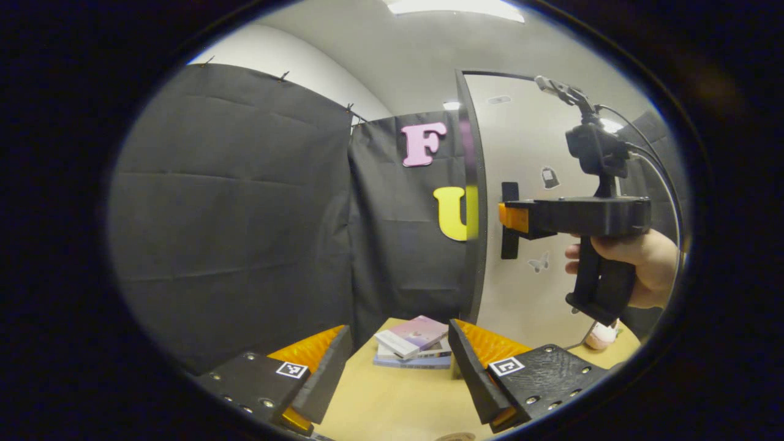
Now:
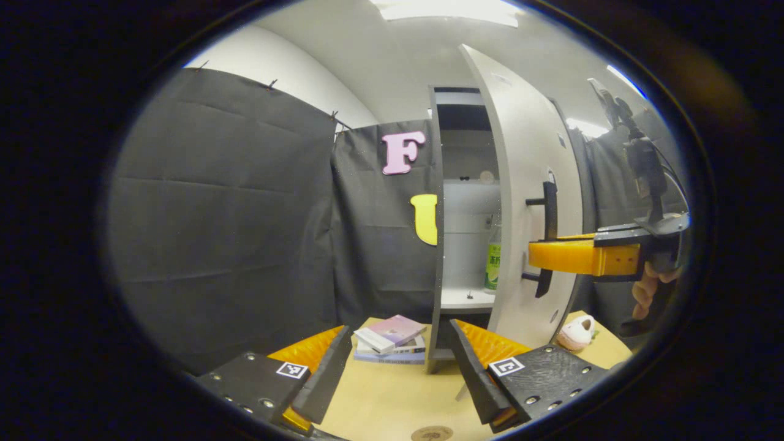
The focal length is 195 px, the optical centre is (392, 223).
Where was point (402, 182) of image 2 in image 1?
[424, 174]
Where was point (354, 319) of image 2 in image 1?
[374, 320]
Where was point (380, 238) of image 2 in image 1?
[401, 233]
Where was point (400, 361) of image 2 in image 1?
[423, 366]
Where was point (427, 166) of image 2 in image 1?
[450, 158]
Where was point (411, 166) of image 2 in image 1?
[433, 158]
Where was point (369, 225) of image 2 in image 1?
[389, 219]
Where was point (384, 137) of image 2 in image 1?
[404, 128]
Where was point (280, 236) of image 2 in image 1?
[295, 231]
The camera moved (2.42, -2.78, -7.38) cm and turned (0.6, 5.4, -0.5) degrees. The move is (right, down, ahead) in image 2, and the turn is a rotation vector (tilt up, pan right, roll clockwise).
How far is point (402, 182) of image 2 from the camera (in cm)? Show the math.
In image 1: (424, 174)
Lens distortion: too large to triangulate
Estimated depth ≈ 132.8 cm
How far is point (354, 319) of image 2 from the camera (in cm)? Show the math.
In image 1: (374, 320)
Lens distortion: too large to triangulate
Estimated depth ≈ 121.0 cm
